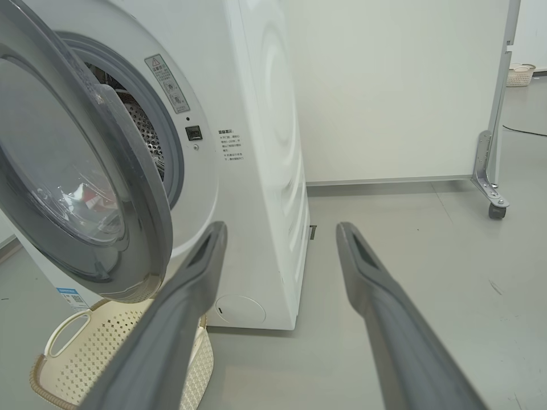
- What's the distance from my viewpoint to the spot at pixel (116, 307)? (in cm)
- Somewhere near 59.0 centimeters.
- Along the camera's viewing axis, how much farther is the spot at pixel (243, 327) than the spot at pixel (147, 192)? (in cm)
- Around 30.9 centimeters, I think.
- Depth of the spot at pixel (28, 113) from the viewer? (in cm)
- Approximately 43.4 centimeters.
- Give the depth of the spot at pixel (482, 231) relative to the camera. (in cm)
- Maybe 78.0 centimeters.
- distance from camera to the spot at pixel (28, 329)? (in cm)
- It's 72.7 centimeters away.
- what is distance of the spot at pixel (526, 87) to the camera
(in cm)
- It's 212.6 centimeters away.
